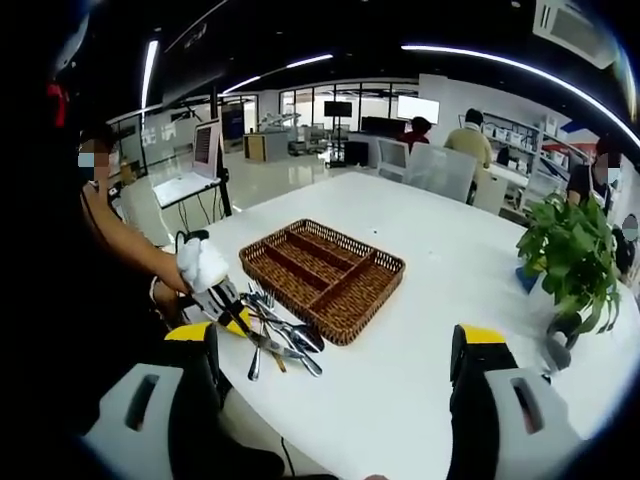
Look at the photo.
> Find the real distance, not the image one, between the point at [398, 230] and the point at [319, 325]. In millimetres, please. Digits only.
470
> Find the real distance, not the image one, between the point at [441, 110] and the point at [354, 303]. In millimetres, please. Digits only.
5693
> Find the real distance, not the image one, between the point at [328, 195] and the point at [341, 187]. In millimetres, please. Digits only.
142
